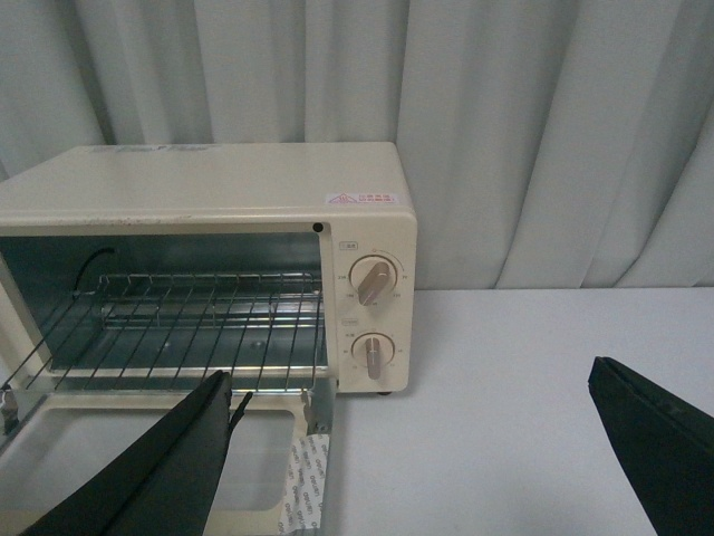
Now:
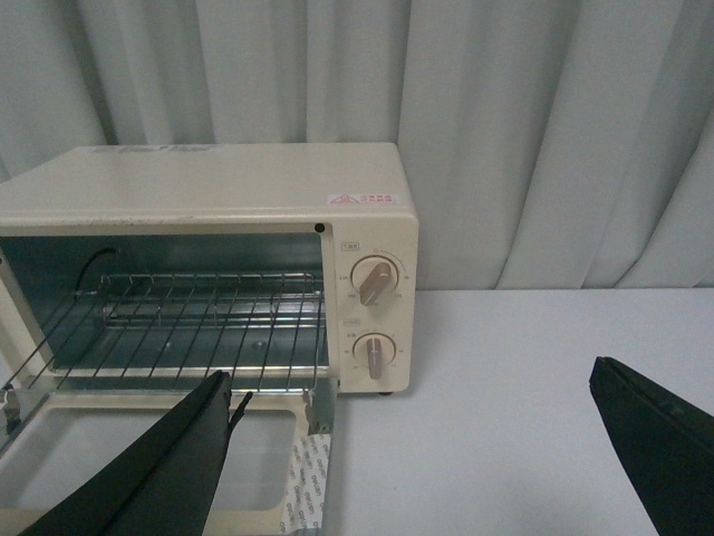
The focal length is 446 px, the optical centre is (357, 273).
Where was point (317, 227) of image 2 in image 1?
[315, 226]
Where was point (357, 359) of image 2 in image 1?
[356, 358]
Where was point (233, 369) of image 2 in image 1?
[232, 368]
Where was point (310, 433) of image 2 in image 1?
[309, 433]
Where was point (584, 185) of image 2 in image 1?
[582, 185]
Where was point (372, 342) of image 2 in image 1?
[370, 341]
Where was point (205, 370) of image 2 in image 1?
[204, 370]
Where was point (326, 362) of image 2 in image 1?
[325, 362]
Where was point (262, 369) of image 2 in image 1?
[261, 368]
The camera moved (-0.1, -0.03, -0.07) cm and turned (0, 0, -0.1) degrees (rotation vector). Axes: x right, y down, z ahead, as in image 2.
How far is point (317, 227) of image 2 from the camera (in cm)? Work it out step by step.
In image 1: (315, 226)
Lens distortion: small
With the camera's turn undone = (315, 226) rotated by (0, 0, 0.1) degrees = (315, 226)
Parallax in x = 315 - 317 = -2 px, too small to triangulate
Depth by eye ≈ 32.5 cm
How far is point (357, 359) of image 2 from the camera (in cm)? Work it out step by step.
In image 1: (356, 358)
Lens distortion: small
With the camera's turn undone = (356, 358) rotated by (0, 0, 0.1) degrees = (356, 358)
Parallax in x = 356 - 357 = -1 px, too small to triangulate
Depth by eye ≈ 38.6 cm
